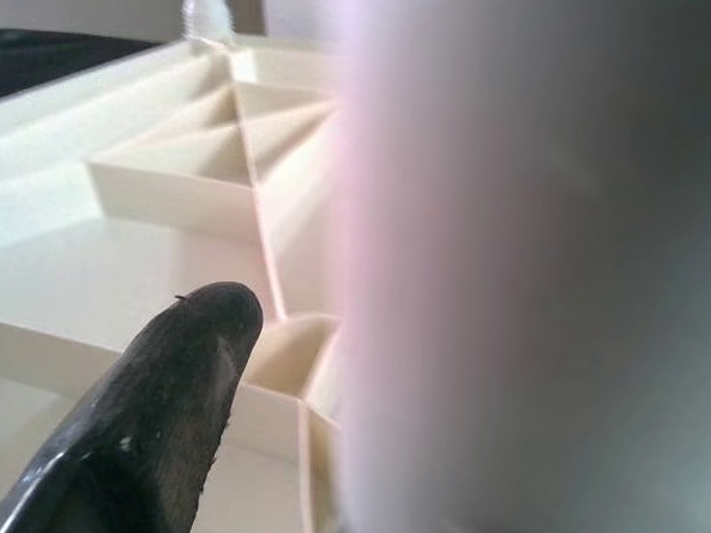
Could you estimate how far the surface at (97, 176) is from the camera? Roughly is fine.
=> 0.27 m
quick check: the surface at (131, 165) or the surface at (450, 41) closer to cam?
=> The surface at (450, 41)
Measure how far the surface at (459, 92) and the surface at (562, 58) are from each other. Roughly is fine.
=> 0.02 m
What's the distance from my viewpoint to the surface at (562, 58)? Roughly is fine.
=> 0.07 m
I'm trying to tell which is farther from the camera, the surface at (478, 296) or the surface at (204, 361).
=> The surface at (204, 361)
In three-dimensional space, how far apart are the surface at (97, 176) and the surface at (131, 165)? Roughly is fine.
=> 0.02 m
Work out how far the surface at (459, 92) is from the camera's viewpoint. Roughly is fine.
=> 0.07 m
